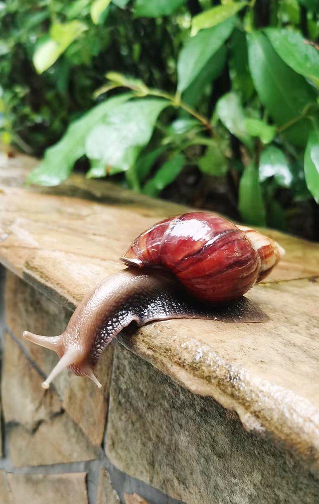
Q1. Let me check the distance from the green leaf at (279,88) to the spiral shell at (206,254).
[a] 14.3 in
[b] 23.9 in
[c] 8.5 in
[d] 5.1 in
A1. [c] 8.5 in

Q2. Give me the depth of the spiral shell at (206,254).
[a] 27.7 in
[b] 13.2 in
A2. [b] 13.2 in

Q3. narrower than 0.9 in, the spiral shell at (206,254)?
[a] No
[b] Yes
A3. [a] No

